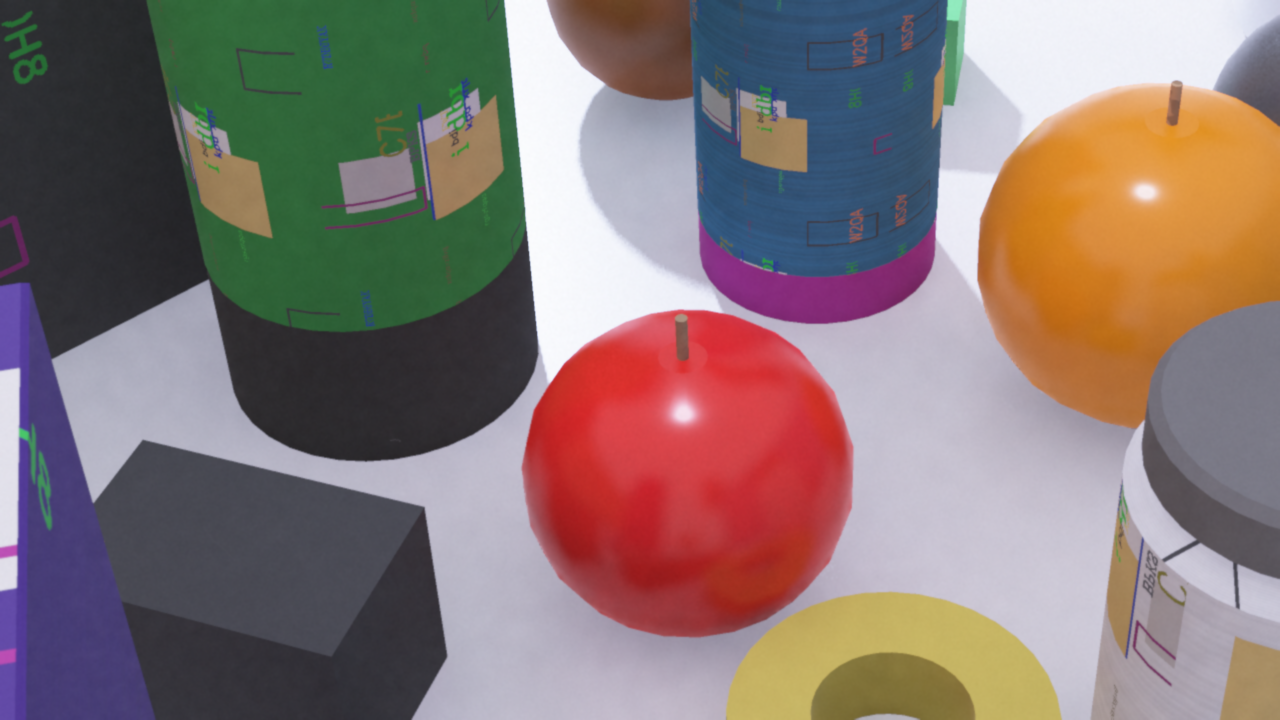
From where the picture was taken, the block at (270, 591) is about 44 centimetres away.
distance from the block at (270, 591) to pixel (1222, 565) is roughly 18 centimetres
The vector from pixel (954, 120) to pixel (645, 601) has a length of 22 centimetres.
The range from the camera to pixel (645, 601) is 45 centimetres.
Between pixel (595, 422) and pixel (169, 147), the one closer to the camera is pixel (595, 422).
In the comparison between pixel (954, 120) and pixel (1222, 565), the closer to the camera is pixel (1222, 565).
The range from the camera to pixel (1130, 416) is 50 centimetres.
